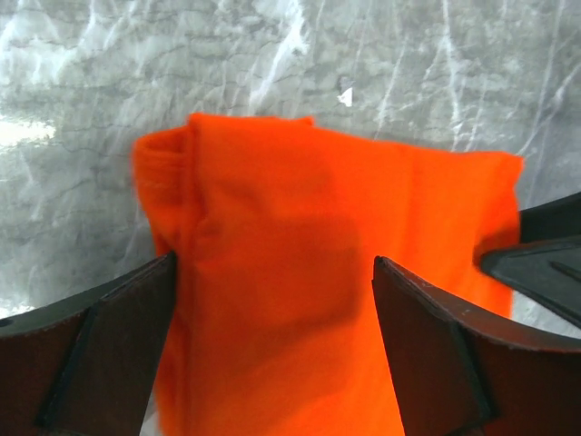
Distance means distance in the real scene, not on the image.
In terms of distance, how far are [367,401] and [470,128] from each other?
0.190 m

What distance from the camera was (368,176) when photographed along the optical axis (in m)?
0.170

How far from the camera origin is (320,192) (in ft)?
0.517

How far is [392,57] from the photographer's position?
200 millimetres

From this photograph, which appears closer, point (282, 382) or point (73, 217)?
point (73, 217)

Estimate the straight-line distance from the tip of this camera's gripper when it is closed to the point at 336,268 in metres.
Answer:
0.032

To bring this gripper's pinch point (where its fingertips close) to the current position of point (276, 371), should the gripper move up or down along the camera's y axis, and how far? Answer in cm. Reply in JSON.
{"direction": "down", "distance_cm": 4.8}

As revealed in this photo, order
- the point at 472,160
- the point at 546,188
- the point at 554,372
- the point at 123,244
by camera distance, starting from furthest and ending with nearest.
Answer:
the point at 546,188
the point at 472,160
the point at 123,244
the point at 554,372

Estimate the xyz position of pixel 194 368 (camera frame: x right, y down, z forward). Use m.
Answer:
(-0.038, 0.060, 0.143)

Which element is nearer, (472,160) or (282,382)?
(282,382)

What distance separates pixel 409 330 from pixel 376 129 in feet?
0.426

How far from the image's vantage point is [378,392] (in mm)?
184

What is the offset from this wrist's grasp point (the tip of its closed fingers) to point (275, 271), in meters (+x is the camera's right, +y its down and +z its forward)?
(0.000, 0.004, 0.002)

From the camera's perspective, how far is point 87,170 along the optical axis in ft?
0.435

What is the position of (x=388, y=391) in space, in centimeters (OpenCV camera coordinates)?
(5.3, 9.1, 18.8)

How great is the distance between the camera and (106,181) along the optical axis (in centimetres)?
13.6

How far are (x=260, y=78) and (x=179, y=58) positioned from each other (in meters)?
0.037

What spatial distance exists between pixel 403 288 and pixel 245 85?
11.0 centimetres

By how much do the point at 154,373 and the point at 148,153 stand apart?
0.265 feet

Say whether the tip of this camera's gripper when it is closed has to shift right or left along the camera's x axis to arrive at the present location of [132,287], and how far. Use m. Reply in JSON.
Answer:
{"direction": "left", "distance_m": 0.041}

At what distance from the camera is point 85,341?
0.082 metres

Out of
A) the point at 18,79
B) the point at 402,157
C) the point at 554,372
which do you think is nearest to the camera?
the point at 554,372

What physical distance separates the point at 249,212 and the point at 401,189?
85 mm

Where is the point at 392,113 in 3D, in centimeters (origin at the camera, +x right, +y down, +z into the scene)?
(6.0, -6.2, 20.6)

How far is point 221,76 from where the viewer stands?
0.153 meters

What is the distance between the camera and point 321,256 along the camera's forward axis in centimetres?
16.1

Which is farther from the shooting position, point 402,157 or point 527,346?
point 402,157
